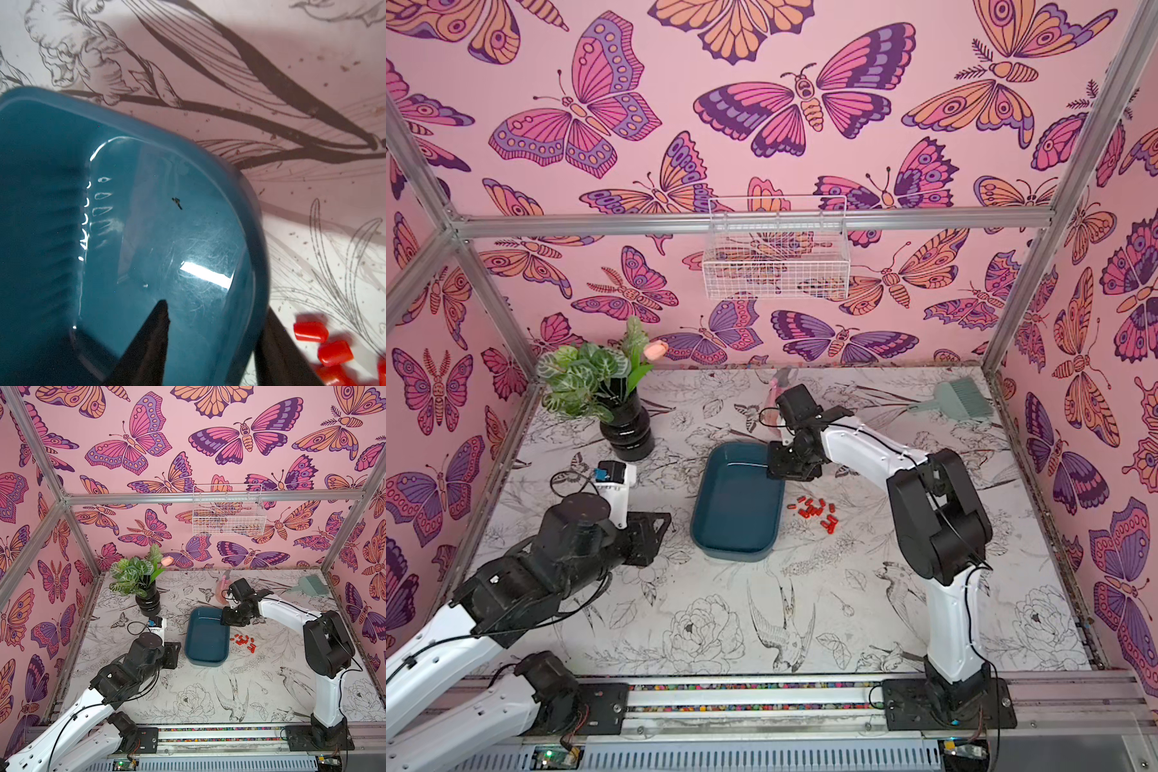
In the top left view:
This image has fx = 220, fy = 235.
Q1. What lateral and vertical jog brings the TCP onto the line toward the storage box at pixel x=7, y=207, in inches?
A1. Left: 5.4 inches, up: 0.5 inches

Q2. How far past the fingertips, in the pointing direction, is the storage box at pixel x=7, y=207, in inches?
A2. 2.4 inches

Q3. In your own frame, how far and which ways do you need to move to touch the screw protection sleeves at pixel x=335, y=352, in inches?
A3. Right: 2.8 inches, down: 1.9 inches, forward: 0.4 inches

